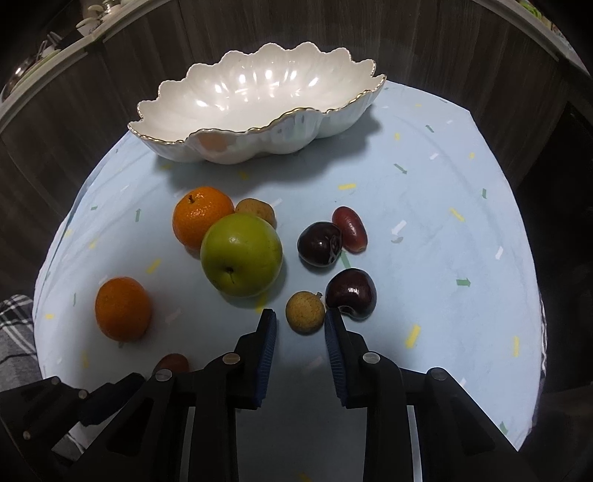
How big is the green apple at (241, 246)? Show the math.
True size ≈ 4.5 cm
Edge pixels: (241, 213), (241, 296)
Size in pixels = 296 − 213 = 83 px
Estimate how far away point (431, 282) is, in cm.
13.4
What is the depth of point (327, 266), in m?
0.136
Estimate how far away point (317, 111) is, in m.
0.131
